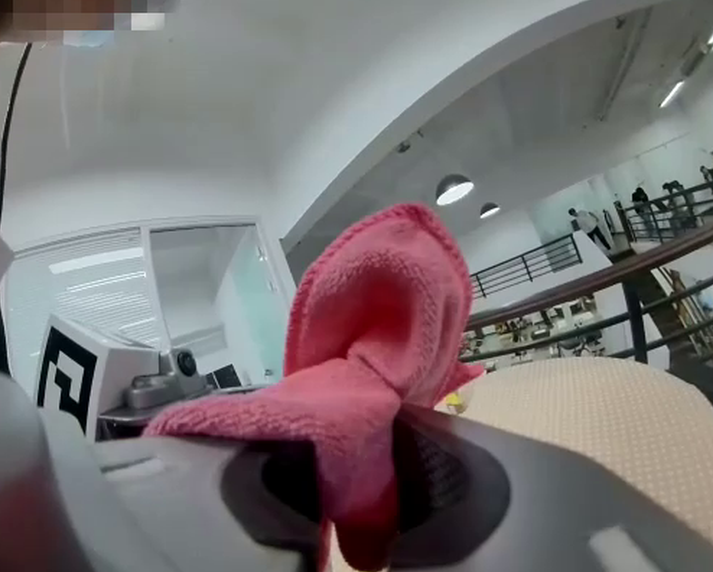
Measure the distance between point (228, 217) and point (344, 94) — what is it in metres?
1.495

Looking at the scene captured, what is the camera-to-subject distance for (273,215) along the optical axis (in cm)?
227.6

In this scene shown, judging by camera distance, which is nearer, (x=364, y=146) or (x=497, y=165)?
(x=364, y=146)

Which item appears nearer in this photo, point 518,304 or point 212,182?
point 518,304

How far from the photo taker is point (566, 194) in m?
4.623

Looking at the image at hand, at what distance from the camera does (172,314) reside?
1.436m

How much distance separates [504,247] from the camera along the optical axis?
6.159 meters

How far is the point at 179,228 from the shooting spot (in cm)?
159.7

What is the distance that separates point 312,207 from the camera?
6.167 ft

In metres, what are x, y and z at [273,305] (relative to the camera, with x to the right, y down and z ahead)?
(-0.816, 0.188, 2.078)

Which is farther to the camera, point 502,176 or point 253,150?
point 502,176

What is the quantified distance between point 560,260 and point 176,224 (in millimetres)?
8627

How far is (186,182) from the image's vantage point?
172.2cm

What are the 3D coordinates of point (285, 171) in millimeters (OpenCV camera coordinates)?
(-763, -1210, 2121)

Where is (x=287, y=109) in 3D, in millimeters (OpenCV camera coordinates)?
(-793, -1979, 2030)

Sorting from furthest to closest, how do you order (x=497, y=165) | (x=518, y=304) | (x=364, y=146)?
(x=497, y=165)
(x=364, y=146)
(x=518, y=304)

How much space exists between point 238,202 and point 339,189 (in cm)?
109.6

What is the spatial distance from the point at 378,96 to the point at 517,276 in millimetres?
7039

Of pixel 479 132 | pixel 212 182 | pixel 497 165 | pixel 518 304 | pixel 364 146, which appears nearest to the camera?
pixel 518 304

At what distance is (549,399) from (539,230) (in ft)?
24.469

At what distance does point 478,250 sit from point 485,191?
195.0cm

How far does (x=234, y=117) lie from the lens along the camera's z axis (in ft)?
7.042

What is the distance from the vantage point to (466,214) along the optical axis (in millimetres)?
6354
